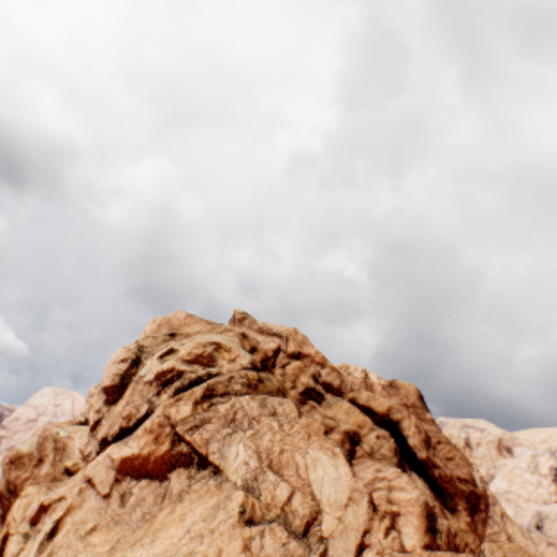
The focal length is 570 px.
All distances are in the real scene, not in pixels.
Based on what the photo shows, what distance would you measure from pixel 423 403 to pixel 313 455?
20.8 meters

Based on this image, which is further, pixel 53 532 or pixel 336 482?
pixel 336 482

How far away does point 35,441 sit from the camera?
165 feet

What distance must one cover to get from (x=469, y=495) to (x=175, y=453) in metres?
26.1

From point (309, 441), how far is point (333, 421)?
4.92 meters

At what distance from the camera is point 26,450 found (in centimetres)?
5027

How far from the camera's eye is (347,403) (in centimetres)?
4388

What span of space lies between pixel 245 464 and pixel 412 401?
2303 centimetres

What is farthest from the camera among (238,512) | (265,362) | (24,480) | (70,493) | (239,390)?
(24,480)

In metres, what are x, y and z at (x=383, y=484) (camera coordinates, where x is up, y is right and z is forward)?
(-14.28, 6.95, 38.51)

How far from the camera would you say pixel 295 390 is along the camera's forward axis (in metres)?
43.1

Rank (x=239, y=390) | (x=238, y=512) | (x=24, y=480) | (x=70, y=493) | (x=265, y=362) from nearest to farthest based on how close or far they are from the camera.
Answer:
(x=238, y=512) → (x=70, y=493) → (x=239, y=390) → (x=265, y=362) → (x=24, y=480)

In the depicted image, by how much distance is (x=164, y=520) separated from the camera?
32633 millimetres

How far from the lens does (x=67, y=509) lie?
33026 mm

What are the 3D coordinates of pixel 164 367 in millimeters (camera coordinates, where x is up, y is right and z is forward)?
(-6496, -7728, 38279)

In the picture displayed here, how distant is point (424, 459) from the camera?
43.2 meters

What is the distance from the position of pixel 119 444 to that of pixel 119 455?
0.87 meters

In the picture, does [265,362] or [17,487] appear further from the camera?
[17,487]

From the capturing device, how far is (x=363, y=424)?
42776mm

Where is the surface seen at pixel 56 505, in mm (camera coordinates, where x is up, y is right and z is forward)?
(-13907, -13185, 33471)

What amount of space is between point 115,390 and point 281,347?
12894mm

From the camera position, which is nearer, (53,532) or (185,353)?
(53,532)

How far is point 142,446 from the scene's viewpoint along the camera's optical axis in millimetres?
35116
